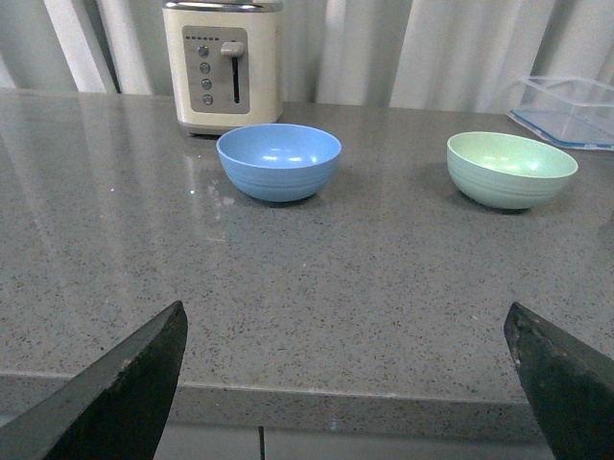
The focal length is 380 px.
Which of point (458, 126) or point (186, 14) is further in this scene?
point (458, 126)

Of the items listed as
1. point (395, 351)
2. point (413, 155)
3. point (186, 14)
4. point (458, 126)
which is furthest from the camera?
point (458, 126)

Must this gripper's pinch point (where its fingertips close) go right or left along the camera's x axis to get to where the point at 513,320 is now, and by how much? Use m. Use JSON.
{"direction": "right", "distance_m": 0.044}

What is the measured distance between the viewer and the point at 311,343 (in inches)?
9.92

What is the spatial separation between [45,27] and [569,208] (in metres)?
0.959

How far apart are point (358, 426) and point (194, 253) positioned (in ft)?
0.631

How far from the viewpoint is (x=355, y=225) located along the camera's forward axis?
1.264 feet

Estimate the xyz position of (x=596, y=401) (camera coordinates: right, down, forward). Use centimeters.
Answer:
(5.5, 3.2, 7.3)

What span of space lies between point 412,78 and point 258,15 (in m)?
0.395

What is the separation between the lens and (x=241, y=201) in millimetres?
419

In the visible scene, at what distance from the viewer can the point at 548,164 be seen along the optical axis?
43.2cm

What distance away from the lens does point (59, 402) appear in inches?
2.55

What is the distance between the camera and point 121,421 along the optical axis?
2.79 inches

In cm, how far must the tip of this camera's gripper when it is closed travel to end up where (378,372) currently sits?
15.2

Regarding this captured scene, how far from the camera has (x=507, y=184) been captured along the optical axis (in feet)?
1.237

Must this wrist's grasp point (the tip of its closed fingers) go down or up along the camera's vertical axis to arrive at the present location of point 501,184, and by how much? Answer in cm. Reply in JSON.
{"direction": "up", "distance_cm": 7.3}

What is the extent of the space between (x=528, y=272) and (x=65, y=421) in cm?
35.2

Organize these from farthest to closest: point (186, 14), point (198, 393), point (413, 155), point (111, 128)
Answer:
point (111, 128), point (413, 155), point (186, 14), point (198, 393)

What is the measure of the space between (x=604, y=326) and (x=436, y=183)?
24.9 centimetres

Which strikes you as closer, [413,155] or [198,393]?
[198,393]

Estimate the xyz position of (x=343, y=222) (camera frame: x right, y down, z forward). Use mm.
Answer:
(38, -13, 388)

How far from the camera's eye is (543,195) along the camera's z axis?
381 millimetres

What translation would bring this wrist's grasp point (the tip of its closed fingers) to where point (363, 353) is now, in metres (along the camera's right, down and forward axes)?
(0.027, 0.054, 0.145)

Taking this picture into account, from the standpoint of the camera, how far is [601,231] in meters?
0.393

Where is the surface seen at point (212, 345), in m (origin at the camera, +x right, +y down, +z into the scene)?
(-0.061, 0.071, 0.248)

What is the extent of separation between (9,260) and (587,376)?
387mm
